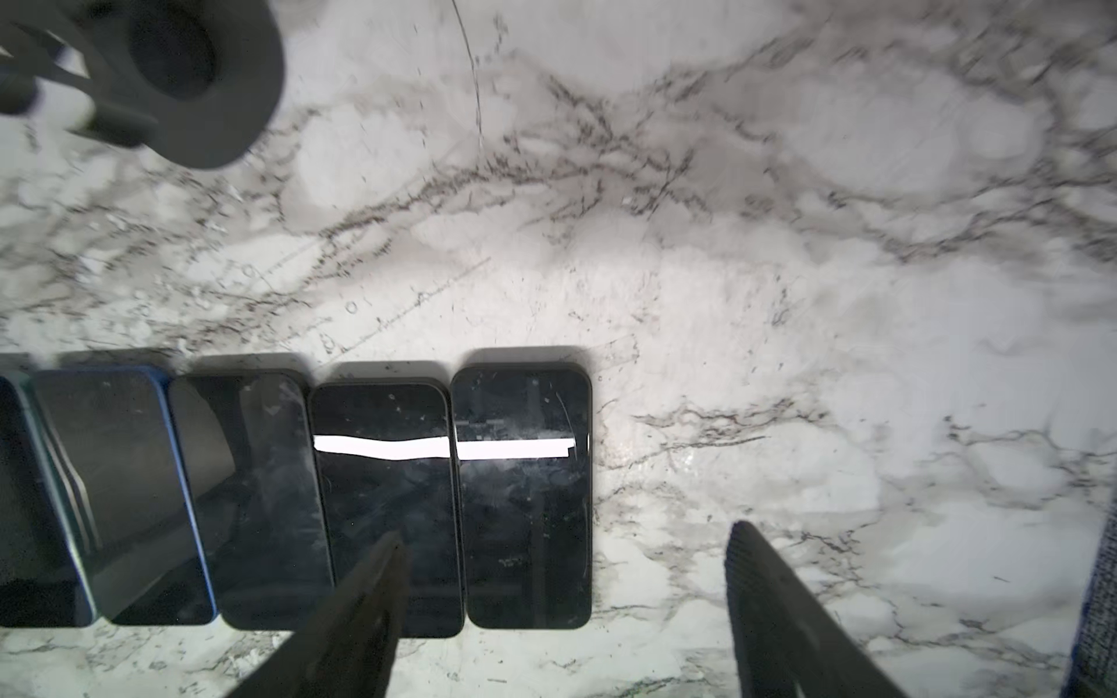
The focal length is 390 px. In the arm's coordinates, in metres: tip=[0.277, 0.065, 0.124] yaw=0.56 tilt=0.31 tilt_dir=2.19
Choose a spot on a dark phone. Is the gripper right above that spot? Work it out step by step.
Dark phone: pixel (242, 427)
Where the gripper would land: (542, 406)
Error right in the picture ~ -0.155 m
Error up in the picture ~ -0.012 m
Picture right, in the arm's axes = (cos(yaw), sin(yaw)) = (cos(0.56), sin(0.56)) = (0.847, 0.531)
Picture up, in the arm's axes = (-sin(yaw), cos(yaw)) = (-0.531, 0.847)
Move = error right * picture right + error up * picture up = -0.155 * (0.847, 0.531) + (-0.012) * (-0.531, 0.847) = (-0.125, -0.092) m
New position = tip + move = (0.277, 0.065) + (-0.125, -0.092) = (0.152, -0.027) m
Distance to move = sqrt((-0.125)**2 + (-0.092)**2) = 0.155 m
Lined up (within 0.02 m)? 0.155 >= 0.02, so no
